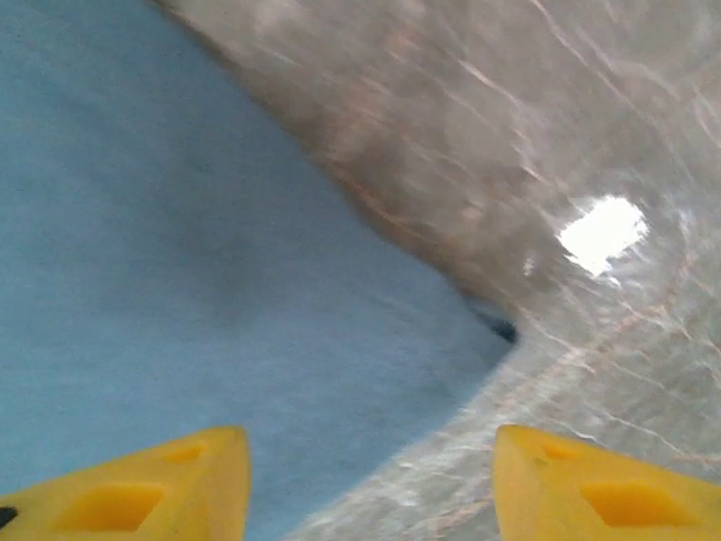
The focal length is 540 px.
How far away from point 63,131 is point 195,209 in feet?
0.092

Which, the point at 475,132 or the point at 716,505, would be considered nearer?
the point at 716,505

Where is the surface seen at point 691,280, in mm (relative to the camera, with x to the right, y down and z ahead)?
(68, 2, 108)

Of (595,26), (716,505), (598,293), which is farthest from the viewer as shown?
(598,293)

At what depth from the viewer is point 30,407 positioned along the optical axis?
12.7cm

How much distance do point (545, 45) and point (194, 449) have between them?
88 millimetres

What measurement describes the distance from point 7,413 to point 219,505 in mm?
80

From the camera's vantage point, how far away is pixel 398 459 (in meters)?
0.129

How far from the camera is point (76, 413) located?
127mm

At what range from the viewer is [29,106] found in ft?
0.324

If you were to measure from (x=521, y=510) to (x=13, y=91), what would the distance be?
0.113 metres

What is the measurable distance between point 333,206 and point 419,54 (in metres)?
0.032

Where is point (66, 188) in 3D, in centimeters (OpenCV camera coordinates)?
(-5.8, -1.6, 10.5)

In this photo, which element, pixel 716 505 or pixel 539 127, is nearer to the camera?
pixel 716 505

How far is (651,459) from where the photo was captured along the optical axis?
127mm

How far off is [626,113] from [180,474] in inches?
3.72

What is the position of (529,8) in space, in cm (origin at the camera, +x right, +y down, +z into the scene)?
(2.9, -4.5, 8.9)

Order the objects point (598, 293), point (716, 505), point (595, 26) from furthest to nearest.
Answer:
point (598, 293) > point (595, 26) > point (716, 505)

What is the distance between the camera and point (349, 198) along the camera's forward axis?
0.340 ft

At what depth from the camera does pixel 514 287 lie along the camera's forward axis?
11.0cm

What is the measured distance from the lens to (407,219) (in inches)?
4.13

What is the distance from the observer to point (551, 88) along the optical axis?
0.094 m
